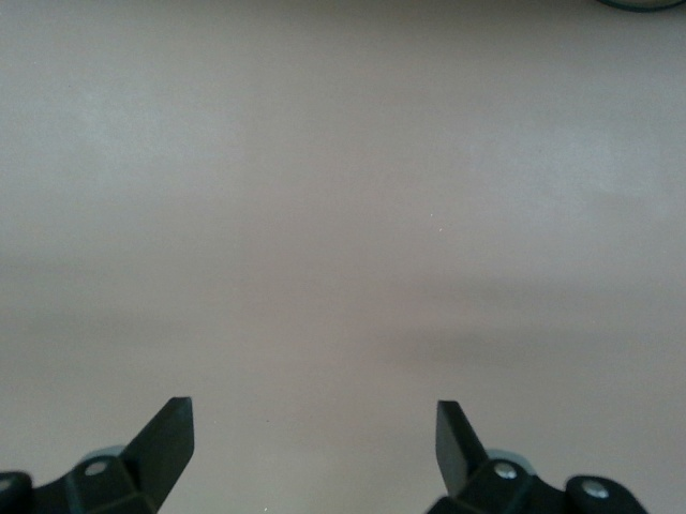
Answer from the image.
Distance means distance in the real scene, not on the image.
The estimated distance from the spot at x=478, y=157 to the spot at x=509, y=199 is 7 centimeters.
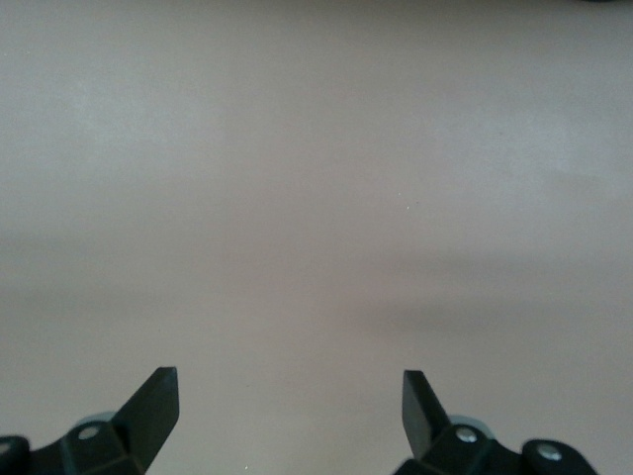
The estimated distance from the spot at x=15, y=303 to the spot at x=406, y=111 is 62 centimeters.
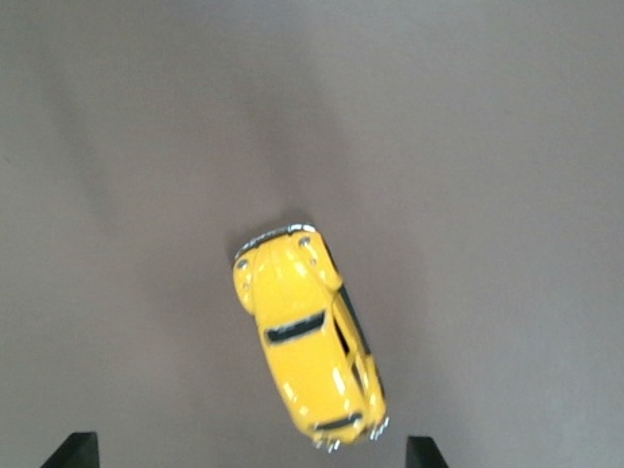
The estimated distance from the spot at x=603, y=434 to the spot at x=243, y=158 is 22 centimeters.
